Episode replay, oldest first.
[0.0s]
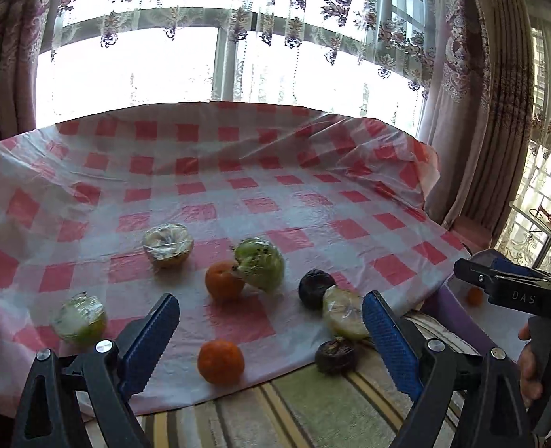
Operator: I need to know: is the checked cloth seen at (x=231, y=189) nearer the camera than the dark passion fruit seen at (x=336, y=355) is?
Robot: no
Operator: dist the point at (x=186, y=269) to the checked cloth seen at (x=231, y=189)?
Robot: Looks like 25.1 cm.
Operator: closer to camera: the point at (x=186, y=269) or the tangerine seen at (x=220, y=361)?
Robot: The tangerine seen at (x=220, y=361) is closer.
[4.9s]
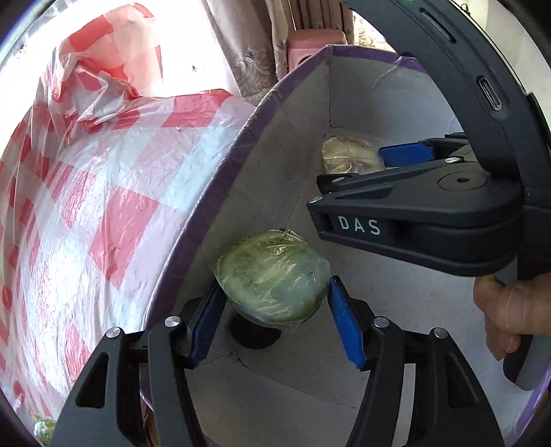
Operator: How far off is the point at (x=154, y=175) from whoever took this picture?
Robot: The point at (x=154, y=175) sits about 11.6 cm away.
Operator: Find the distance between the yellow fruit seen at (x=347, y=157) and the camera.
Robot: 15.7 cm or so.
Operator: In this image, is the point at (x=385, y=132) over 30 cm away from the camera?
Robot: no
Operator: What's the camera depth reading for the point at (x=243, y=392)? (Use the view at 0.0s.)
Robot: 16.0 cm.
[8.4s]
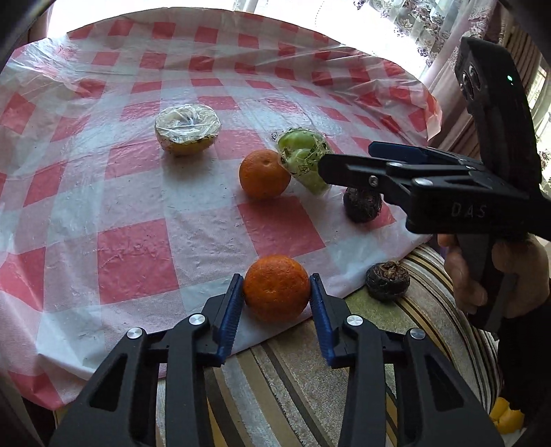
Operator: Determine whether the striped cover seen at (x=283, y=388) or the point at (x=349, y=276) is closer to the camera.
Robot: The striped cover seen at (x=283, y=388) is the nearer one.
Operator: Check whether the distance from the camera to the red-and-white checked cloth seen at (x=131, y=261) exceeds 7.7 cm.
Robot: yes
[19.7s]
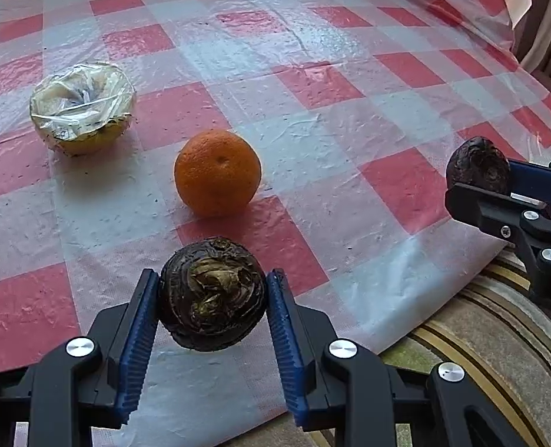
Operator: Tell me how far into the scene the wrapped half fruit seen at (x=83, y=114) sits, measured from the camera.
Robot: Its depth is about 16.7 cm.
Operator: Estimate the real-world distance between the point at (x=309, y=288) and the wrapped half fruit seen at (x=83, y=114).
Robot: Close to 14.6 cm.
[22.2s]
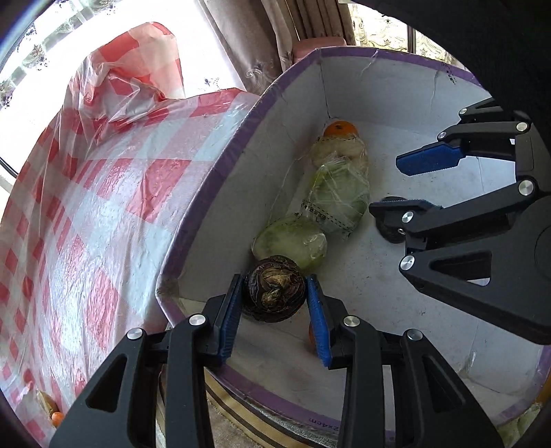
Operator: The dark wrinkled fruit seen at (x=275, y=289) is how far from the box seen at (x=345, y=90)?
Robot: The distance is about 26.5 cm.
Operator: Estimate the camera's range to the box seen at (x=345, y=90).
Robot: It's about 23.0 cm away.
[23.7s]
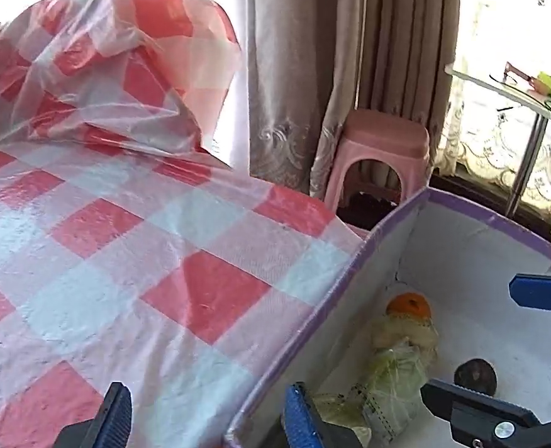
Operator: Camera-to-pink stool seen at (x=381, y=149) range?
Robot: 111.1 cm from the camera.
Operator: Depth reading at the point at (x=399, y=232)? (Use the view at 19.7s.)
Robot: Close to 19.5 cm.
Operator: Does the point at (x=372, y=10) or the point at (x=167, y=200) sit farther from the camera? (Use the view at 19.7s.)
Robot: Probably the point at (x=372, y=10).
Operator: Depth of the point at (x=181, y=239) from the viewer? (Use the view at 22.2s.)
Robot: Roughly 11.5 cm from the viewpoint.
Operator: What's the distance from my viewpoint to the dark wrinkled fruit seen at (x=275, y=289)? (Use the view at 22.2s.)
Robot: It's 10.9 cm away.
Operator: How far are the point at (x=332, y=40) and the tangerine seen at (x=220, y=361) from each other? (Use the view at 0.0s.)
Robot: Just about 97.7 cm.
